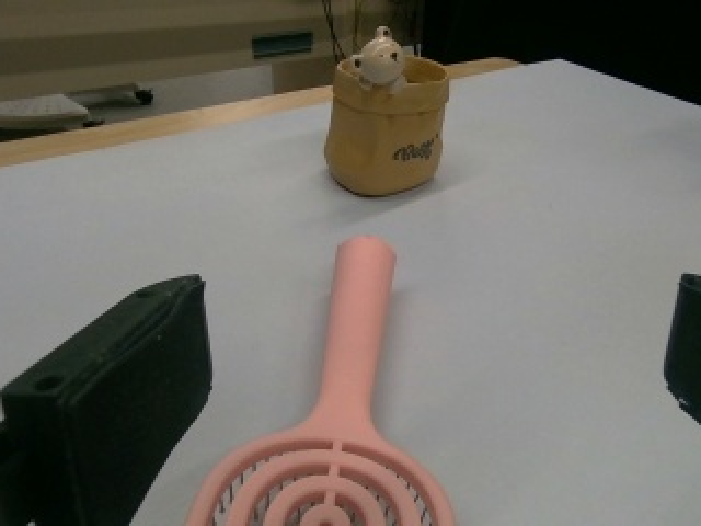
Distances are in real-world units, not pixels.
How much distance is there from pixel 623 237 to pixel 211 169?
29.4cm

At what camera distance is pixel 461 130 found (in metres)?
0.436

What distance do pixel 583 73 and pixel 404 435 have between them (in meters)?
0.599

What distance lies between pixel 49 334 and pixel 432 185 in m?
0.252

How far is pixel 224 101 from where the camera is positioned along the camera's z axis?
2.106 metres

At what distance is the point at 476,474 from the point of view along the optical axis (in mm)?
176

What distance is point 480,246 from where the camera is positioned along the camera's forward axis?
0.292 m

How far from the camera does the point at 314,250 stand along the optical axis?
0.931 feet

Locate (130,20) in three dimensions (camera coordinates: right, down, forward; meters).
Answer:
(-0.577, -0.638, 1.292)

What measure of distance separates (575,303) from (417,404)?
0.376 ft

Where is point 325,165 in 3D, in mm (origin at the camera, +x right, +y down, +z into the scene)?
(-19, -75, 369)

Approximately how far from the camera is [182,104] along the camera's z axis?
2.037 metres

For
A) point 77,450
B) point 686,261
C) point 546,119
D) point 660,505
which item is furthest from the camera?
point 546,119

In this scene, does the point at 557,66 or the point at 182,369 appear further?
the point at 557,66

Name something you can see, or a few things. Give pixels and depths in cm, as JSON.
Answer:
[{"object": "pot", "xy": [386, 132], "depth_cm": 30.3}, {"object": "hairbrush", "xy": [345, 437], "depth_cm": 16.2}]

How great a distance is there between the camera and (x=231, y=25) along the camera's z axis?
1427mm

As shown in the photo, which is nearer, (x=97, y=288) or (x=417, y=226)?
(x=97, y=288)

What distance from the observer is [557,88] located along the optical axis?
551 millimetres
